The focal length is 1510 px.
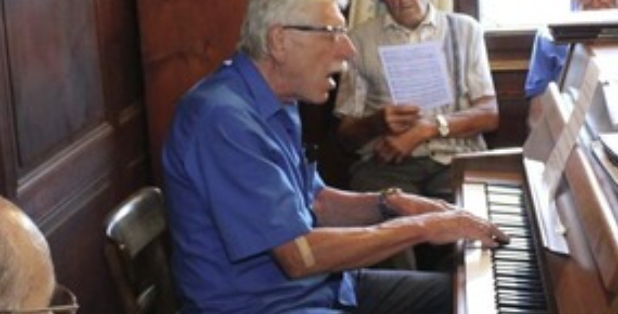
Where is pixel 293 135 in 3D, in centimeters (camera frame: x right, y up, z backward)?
(-3, 5, -343)

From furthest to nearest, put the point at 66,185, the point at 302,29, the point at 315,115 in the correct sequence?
the point at 315,115 > the point at 66,185 > the point at 302,29

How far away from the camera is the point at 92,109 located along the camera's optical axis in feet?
14.0

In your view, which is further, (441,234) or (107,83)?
(107,83)

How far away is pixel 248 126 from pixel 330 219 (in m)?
0.60

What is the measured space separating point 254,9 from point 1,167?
2.34 ft

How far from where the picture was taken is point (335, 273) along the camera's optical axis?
131 inches

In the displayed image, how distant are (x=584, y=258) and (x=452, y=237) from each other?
0.56 metres

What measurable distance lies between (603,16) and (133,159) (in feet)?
5.12

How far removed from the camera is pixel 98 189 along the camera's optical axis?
4.28m

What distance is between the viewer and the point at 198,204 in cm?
318

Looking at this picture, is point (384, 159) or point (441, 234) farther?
point (384, 159)

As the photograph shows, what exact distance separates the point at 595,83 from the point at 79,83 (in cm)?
168

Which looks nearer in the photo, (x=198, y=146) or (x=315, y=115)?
(x=198, y=146)

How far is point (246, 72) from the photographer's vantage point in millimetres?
3304

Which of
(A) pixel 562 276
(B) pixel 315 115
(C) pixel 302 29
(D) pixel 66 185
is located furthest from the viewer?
(B) pixel 315 115

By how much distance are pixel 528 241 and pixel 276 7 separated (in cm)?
75

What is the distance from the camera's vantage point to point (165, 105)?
464cm

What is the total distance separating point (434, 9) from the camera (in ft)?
15.9

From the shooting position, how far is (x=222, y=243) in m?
3.17

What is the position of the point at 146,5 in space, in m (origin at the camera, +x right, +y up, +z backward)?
(-0.49, 0.46, -4.61)

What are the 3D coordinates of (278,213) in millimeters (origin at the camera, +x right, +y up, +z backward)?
(-62, -116, -3098)

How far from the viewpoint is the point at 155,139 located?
185 inches
